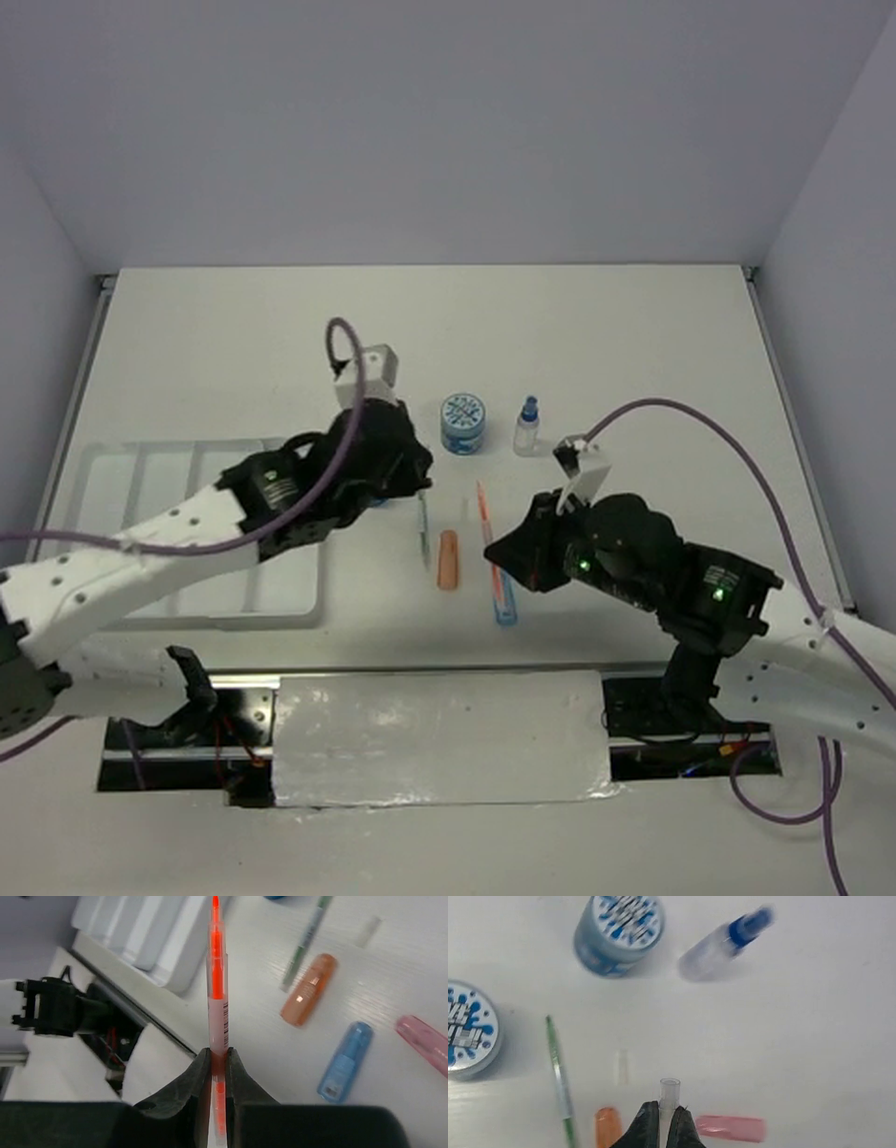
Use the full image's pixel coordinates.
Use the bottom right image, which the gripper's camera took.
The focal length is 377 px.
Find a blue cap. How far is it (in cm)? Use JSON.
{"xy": [743, 930], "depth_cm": 30.8}
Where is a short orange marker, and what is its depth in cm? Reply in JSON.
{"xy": [608, 1128], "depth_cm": 34.2}
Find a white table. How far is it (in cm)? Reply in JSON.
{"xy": [836, 1061], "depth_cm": 49.2}
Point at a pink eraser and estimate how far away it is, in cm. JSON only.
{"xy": [731, 1127], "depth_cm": 40.1}
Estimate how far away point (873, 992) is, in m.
0.54
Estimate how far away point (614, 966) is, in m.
0.33
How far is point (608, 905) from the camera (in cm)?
29.5
